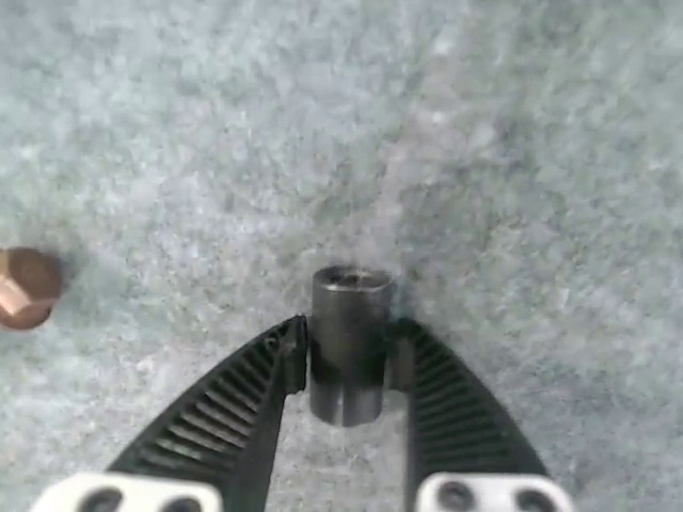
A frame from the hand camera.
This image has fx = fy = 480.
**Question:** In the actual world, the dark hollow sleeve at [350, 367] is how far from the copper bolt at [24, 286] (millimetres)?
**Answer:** Roughly 74 millimeters

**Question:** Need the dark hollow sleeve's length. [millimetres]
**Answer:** Roughly 38 millimeters

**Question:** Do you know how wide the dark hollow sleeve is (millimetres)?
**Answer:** Roughly 18 millimeters

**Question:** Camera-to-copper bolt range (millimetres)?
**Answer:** Roughly 106 millimeters

